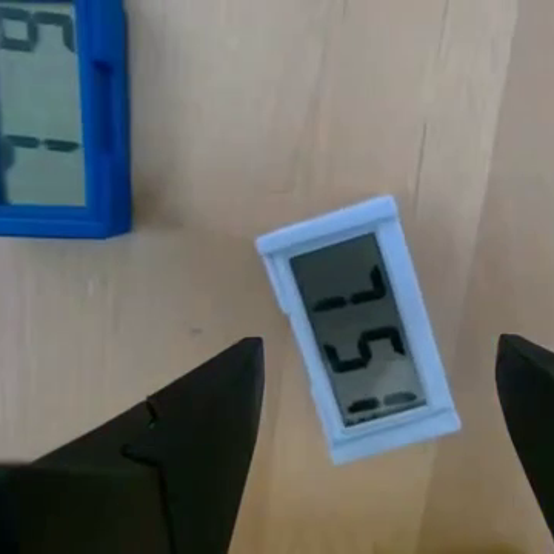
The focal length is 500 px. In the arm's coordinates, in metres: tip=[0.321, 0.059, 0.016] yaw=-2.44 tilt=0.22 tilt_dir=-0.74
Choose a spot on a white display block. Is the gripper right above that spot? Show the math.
White display block: at (363, 333)
Where the gripper would land: (381, 338)
Gap right in the picture ≈ -0.005 m
Gap up in the picture ≈ 0.002 m
Picture right, in the arm's axes = (cos(yaw), sin(yaw)) = (cos(-2.44), sin(-2.44)) = (-0.764, -0.645)
Picture up, in the arm's axes = (-sin(yaw), cos(yaw)) = (0.645, -0.764)
Move = gap right × picture right + gap up × picture up = -0.005 × (-0.764, -0.645) + 0.002 × (0.645, -0.764) = (0.005, 0.002) m
Target = tip + move = (0.321, 0.059) + (0.005, 0.002) = (0.326, 0.061) m
Length of the move = √(0.005² + 0.002²) = 0.005 m
Lined up (within 0.02 m)? 0.005 < 0.02, so yes
